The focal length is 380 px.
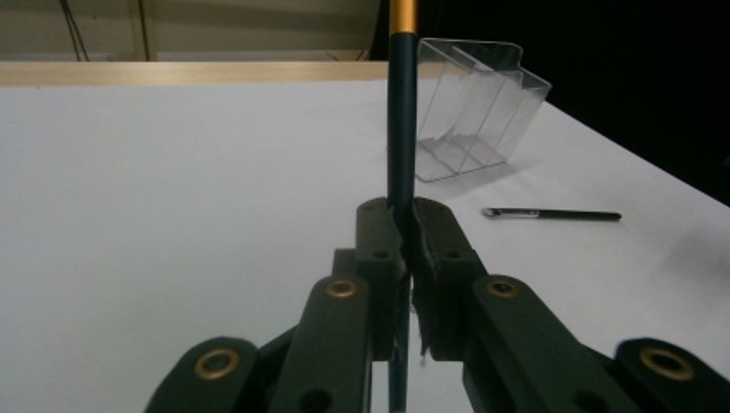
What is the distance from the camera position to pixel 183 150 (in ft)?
0.89

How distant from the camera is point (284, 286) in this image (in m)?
0.21

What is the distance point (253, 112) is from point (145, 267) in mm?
181

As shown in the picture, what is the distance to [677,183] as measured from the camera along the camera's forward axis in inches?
18.08

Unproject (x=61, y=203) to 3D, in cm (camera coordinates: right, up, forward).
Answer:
(-17.4, 0.2, 21.1)

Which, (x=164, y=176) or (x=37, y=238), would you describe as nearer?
(x=37, y=238)

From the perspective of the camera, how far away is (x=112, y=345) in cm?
16.4

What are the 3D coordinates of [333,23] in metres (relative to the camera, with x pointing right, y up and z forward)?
(-0.142, 0.810, 1.640)

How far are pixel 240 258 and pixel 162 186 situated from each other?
0.08 metres

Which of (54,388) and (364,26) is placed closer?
(54,388)

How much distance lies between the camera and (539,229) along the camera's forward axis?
31.2 centimetres

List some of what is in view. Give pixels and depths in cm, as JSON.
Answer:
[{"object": "handle", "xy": [400, 129], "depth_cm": 9.0}]

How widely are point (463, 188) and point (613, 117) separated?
0.68m

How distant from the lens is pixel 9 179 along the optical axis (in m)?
0.21

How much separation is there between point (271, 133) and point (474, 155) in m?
0.18

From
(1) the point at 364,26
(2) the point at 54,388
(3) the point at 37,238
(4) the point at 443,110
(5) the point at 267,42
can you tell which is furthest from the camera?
(1) the point at 364,26

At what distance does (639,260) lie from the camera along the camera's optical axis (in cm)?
31.5

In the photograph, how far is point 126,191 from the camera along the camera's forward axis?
230 millimetres
